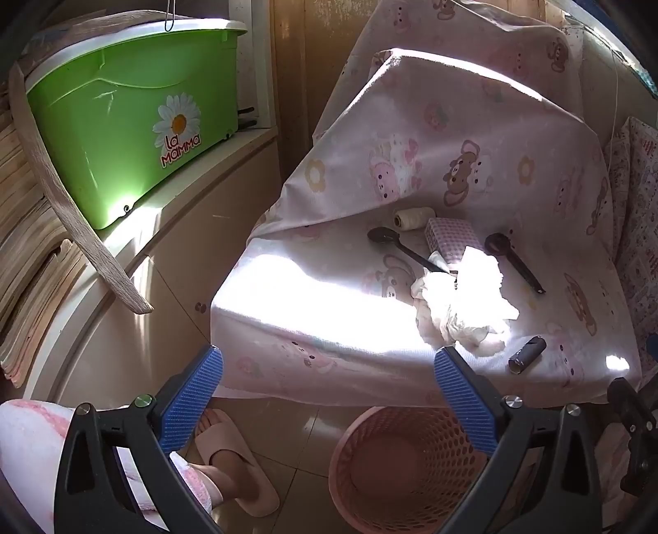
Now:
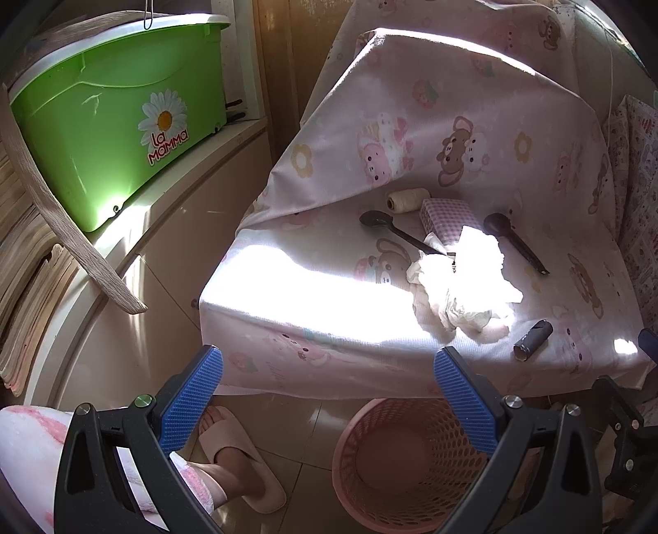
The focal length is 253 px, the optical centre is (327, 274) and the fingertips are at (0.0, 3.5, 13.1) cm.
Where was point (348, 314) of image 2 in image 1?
[355, 325]
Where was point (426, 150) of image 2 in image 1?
[433, 170]
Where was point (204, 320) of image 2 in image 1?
[214, 324]
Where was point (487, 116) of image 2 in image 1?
[493, 139]
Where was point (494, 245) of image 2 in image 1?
[494, 265]
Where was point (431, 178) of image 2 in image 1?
[437, 197]
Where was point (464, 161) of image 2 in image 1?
[469, 182]
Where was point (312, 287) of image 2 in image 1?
[322, 298]
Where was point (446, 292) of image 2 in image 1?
[447, 308]
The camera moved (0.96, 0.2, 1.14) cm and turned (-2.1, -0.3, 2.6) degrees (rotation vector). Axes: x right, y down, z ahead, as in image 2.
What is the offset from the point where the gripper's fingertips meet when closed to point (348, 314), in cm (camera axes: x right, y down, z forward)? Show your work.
Match in image 1: (355, 325)
Lens distortion: too large to triangulate
Depth ≈ 18.9 cm
Right of the camera = (x - centre x) · depth / focal length = (348 - 327) · 18.9 / 253 = 1.6 cm
Down from the camera = (y - centre y) · depth / focal length = (314 - 274) · 18.9 / 253 = 3.0 cm
Offset = (right, down, depth) - fingertips = (1.6, 3.0, 18.9) - (0.0, 3.5, 13.1) = (1.6, -0.5, 5.8) cm
Would the fingertips close on that exact spot? no
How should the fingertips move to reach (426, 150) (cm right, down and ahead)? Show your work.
Match in image 1: (433, 170)
Lens distortion: too large to triangulate
Depth ≈ 23.4 cm
Right of the camera ≈ 10.6 cm
Down from the camera ≈ -13.4 cm
Offset = (right, down, depth) - fingertips = (10.6, -13.4, 23.4) - (0.0, 3.5, 13.1) = (10.6, -16.9, 10.3) cm
Would the fingertips close on that exact spot? no
